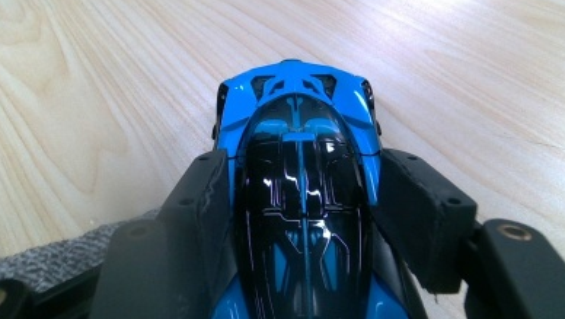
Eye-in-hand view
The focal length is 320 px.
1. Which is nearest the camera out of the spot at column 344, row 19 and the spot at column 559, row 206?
the spot at column 559, row 206
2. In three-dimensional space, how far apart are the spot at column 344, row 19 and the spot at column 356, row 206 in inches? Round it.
6 inches
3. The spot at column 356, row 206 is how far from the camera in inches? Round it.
3 inches
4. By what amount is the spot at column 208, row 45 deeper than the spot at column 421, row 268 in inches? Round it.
5 inches
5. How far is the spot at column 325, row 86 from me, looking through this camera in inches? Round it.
5 inches
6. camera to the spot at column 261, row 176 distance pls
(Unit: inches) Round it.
3 inches
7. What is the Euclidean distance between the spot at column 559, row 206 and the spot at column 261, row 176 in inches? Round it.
5 inches
